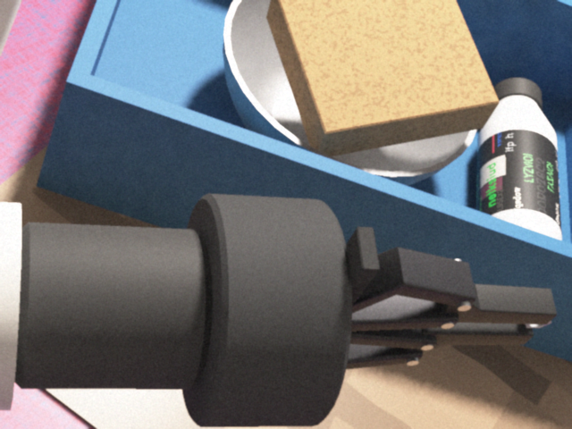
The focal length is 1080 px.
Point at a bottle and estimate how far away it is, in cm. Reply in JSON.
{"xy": [519, 161], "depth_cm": 57.7}
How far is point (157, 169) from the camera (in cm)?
49.2
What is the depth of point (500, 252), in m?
0.51
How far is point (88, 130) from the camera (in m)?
0.48
